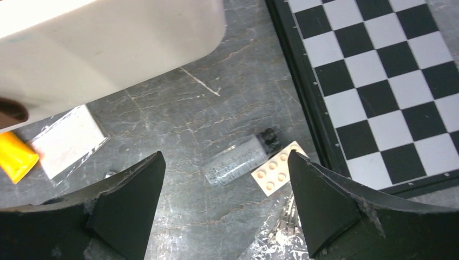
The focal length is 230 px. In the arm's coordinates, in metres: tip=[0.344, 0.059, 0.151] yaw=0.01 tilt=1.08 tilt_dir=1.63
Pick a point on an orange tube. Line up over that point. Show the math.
Orange tube: at (18, 156)
Spot straight below the gripper: (235, 164)
Gap right in the picture: about -0.284 m
Gap up in the picture: about 0.012 m
Picture right, in the arm's axes = (cos(yaw), sin(yaw)) = (cos(0.01), sin(0.01)) = (1.000, 0.010)
Picture up, in the arm's axes = (-sin(yaw), cos(yaw)) = (-0.010, 1.000)
Move = gap right * picture right + gap up * picture up = -0.284 * (1.000, 0.010) + 0.012 * (-0.010, 1.000) = (-0.284, 0.009) m
New position = tip + move = (0.344, 0.059) + (-0.284, 0.009) = (0.060, 0.068) m
Length of the move = sqrt((-0.284)^2 + 0.009^2) = 0.284 m
Already lined up (within 0.02 m)? 0.284 >= 0.02, so no
